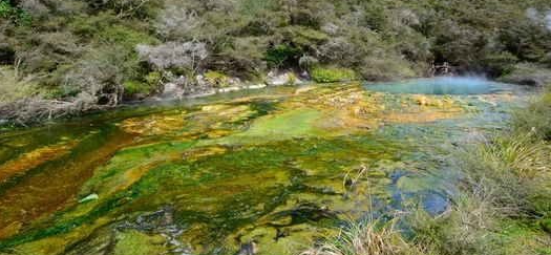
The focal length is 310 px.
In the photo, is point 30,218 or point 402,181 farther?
point 402,181

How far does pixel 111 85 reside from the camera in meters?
10.9

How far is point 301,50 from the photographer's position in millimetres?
20703

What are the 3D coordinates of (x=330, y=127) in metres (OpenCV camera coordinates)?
(1.34, 0.00, 7.51)

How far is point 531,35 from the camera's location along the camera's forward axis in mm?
28617

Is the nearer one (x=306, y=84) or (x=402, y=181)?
(x=402, y=181)

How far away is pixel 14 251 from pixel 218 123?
5329 mm

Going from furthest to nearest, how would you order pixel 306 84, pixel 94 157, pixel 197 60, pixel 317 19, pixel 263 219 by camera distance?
pixel 317 19
pixel 306 84
pixel 197 60
pixel 94 157
pixel 263 219

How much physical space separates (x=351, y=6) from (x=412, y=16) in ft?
24.9

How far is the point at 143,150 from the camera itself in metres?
5.90

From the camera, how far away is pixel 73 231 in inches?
129

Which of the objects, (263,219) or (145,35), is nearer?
(263,219)

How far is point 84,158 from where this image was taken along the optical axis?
5520 millimetres

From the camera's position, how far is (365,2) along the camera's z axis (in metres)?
34.5

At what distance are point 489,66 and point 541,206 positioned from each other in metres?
33.0

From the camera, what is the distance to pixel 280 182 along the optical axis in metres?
4.45

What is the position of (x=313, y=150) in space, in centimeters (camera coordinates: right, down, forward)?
(72, 44, 583)

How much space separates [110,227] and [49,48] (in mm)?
10753

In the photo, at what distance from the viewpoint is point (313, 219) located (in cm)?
343

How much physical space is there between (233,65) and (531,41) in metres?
29.0

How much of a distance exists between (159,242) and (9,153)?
474cm

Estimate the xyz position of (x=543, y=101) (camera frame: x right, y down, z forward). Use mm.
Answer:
(5304, -521, 5999)

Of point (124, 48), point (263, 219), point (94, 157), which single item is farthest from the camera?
point (124, 48)
